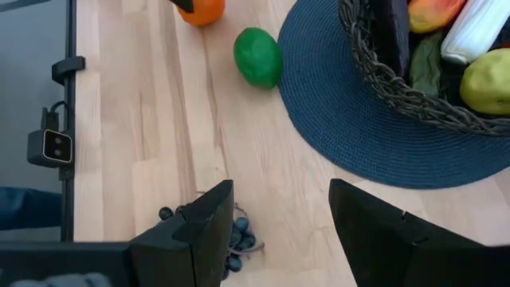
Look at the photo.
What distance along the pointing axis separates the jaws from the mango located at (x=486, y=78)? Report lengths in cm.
19.5 centimeters.
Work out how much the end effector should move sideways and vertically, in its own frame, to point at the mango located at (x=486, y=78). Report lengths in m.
0.245 meters to the right, then 0.026 meters up.
